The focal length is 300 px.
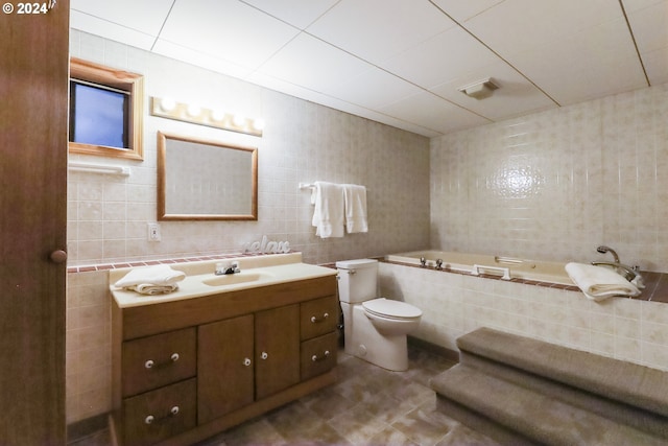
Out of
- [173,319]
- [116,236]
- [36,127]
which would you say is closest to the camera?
[36,127]

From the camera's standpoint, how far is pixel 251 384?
1657mm

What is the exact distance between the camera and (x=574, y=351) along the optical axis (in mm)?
1807

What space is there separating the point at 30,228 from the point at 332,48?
173 centimetres

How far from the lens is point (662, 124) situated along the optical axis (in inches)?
93.9

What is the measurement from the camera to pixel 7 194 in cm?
90

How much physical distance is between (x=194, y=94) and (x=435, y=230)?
3070 millimetres

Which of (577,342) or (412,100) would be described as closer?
(577,342)

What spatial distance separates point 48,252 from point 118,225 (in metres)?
0.92

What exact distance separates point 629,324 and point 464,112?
2153 mm

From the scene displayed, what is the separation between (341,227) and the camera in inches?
109

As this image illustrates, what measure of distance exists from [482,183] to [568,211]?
2.81ft

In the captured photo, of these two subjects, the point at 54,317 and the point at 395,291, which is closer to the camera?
the point at 54,317

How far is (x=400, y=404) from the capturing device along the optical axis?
187 cm

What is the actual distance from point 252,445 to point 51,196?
1.43 metres

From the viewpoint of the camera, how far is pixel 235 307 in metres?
1.60

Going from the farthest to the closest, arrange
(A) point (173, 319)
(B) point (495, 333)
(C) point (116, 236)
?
(B) point (495, 333) → (C) point (116, 236) → (A) point (173, 319)

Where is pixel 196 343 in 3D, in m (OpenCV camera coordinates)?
(-0.68, 0.59, 1.49)

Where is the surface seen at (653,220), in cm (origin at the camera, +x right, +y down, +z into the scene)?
(259, -2, 243)

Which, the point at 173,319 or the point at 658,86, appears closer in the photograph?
the point at 173,319

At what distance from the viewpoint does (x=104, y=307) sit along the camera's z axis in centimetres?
165

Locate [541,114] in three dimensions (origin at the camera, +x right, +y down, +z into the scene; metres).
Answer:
(2.07, -1.08, 2.99)

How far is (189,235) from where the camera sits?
6.77 feet
